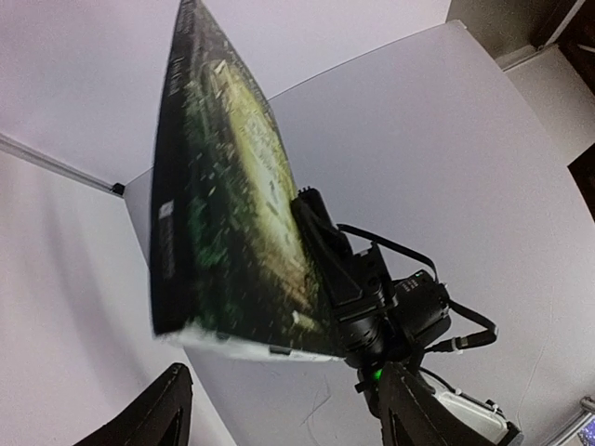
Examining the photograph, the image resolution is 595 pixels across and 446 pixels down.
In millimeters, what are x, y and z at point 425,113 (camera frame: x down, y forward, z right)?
(-228, 630, 299)

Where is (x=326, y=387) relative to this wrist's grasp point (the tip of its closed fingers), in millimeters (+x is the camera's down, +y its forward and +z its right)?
(281, 460, 72)

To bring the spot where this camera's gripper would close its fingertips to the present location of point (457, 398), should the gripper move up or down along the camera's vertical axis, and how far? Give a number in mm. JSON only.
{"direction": "down", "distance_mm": 165}

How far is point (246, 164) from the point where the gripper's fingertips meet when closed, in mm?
87

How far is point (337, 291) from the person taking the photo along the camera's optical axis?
0.210m

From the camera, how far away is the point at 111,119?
483mm

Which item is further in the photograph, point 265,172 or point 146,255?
point 146,255

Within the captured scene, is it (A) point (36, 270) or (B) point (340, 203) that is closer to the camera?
(A) point (36, 270)

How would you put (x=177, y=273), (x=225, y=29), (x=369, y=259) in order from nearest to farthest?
(x=177, y=273), (x=369, y=259), (x=225, y=29)

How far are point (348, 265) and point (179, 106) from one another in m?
0.173

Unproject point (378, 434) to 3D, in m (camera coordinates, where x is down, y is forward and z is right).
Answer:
(0.438, 0.519, 0.180)

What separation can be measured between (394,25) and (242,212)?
71.3 cm

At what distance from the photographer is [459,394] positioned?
316 mm

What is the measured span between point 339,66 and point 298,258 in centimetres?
64.7

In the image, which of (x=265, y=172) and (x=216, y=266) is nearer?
(x=216, y=266)

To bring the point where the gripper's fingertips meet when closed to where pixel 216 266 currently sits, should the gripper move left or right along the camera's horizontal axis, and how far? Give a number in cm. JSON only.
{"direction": "left", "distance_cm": 1.9}

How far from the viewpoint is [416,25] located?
0.639m

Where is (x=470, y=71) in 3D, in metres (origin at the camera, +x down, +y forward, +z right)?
(-0.358, 0.633, 0.444)

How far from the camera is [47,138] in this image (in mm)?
425

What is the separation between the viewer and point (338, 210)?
0.620 metres

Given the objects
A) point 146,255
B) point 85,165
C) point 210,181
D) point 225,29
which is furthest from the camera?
point 146,255

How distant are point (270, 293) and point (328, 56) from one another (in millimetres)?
650

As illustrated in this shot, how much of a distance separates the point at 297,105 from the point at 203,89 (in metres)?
0.597

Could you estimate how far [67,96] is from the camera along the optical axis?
1.248 feet

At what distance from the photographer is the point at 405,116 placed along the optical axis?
63.6 centimetres

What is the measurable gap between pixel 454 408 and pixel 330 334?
26.0 centimetres

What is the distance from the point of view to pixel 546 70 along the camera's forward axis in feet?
3.604
